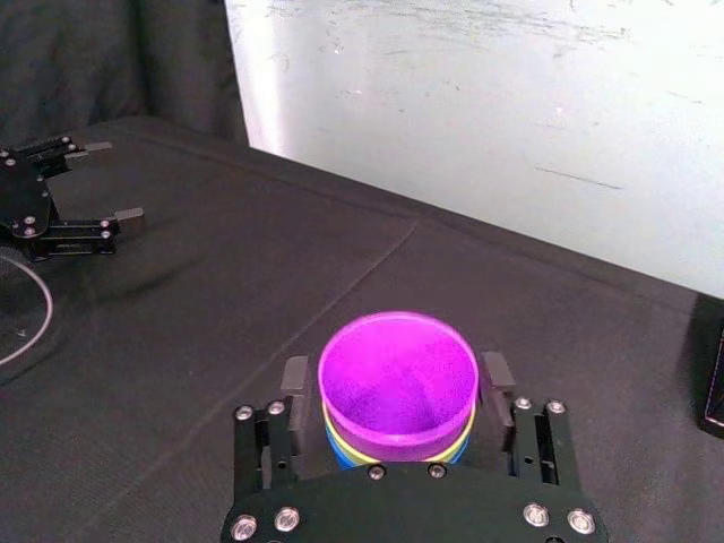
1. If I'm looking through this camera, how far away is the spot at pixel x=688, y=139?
534 mm
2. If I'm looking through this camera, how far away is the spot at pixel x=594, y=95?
571 mm
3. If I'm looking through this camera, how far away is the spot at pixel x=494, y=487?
117 mm
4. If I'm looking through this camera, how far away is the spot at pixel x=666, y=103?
529 mm
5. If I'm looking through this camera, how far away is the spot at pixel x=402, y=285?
388 mm
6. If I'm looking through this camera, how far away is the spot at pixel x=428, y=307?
366 mm
